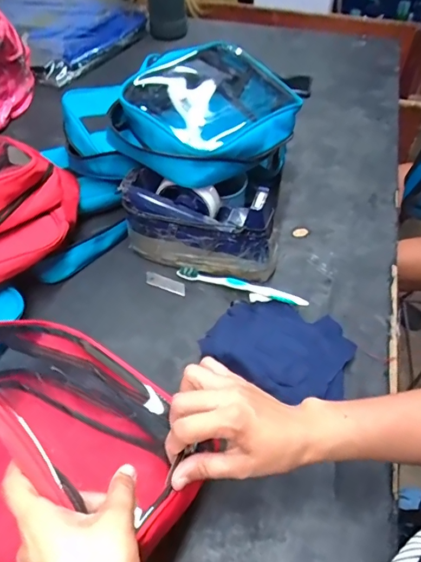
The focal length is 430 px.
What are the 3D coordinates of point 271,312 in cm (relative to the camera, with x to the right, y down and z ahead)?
(7.8, 4.0, 54.4)

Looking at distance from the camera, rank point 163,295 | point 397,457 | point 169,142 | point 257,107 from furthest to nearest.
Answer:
point 257,107, point 163,295, point 169,142, point 397,457

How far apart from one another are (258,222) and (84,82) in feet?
2.388

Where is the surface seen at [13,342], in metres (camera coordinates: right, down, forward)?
(-0.212, 0.066, 0.463)

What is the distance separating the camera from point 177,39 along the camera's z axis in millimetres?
1125

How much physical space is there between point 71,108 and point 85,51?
438mm

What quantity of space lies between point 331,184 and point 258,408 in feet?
1.661

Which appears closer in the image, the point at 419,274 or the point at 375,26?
the point at 419,274

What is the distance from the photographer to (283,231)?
0.654 m

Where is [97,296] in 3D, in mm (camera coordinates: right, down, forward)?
(-154, 21, 587)

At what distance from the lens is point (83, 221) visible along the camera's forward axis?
649 millimetres

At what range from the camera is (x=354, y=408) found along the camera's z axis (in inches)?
14.19

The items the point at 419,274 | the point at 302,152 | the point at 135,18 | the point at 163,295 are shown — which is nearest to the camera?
the point at 163,295

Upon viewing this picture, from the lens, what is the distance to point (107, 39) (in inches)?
40.43

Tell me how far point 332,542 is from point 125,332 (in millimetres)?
323

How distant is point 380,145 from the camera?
30.71 inches

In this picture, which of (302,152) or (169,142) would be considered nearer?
(169,142)

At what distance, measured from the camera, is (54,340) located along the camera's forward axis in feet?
1.568

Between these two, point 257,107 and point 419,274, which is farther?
point 419,274

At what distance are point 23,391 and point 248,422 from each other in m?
0.286

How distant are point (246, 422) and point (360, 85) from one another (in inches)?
35.19

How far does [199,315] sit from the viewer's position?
1.790 ft

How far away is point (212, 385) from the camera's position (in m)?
0.354
